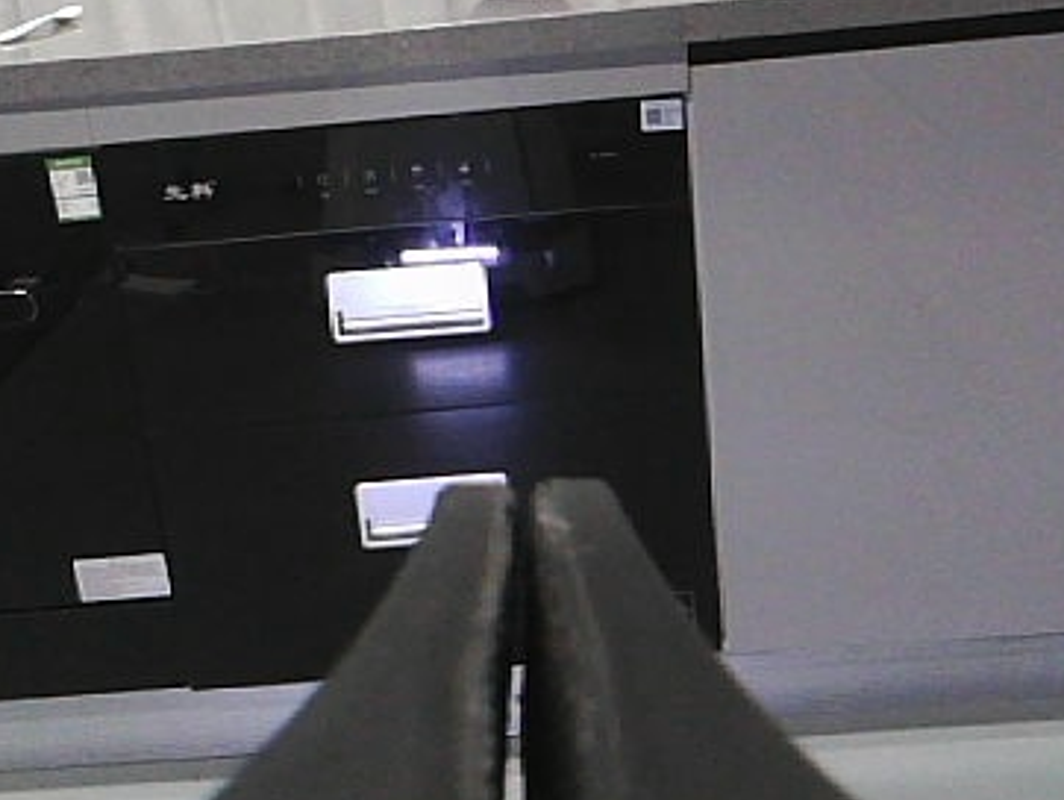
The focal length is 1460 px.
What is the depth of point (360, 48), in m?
1.381
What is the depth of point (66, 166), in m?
1.439
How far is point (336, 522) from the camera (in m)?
1.553
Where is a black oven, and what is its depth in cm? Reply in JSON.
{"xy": [383, 313], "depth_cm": 147.9}
